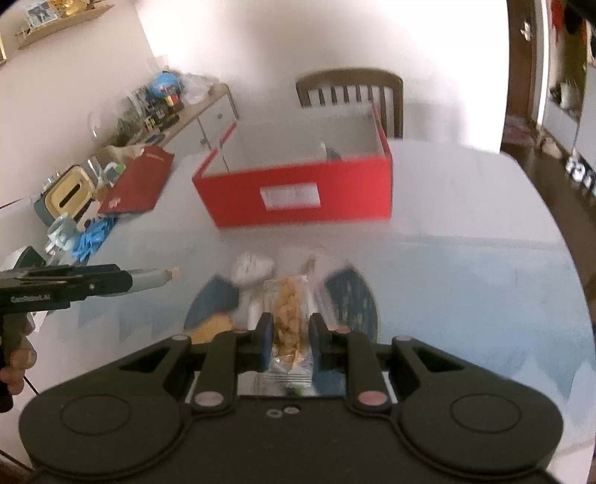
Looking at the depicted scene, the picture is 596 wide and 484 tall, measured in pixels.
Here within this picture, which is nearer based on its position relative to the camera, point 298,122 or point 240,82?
point 298,122

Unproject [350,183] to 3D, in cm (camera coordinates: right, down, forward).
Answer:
(7.4, -9.0, 34.2)

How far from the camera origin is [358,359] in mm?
76

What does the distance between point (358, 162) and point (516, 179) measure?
13.75 inches

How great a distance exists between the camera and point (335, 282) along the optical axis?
0.34m

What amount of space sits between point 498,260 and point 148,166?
2.483ft

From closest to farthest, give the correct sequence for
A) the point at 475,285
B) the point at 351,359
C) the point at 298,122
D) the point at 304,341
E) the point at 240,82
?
the point at 351,359 < the point at 304,341 < the point at 475,285 < the point at 298,122 < the point at 240,82

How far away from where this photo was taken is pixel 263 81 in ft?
3.52

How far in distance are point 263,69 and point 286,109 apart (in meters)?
0.23

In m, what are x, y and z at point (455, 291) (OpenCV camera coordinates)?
(0.193, 0.044, 0.285)

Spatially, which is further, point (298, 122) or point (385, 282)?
point (298, 122)

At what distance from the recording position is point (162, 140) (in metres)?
0.82

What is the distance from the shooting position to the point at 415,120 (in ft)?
3.42

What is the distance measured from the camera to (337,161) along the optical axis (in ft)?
1.04

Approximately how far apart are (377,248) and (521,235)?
232 mm

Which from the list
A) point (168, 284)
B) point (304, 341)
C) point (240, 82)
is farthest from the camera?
point (240, 82)

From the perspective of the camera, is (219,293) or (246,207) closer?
(219,293)

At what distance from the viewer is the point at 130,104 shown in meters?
0.89

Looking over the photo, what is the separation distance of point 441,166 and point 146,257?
22.29 inches

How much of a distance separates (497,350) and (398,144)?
440mm

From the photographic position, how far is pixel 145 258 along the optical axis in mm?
455

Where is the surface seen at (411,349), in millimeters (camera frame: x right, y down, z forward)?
(38, 31, 80)

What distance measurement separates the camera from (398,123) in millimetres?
984
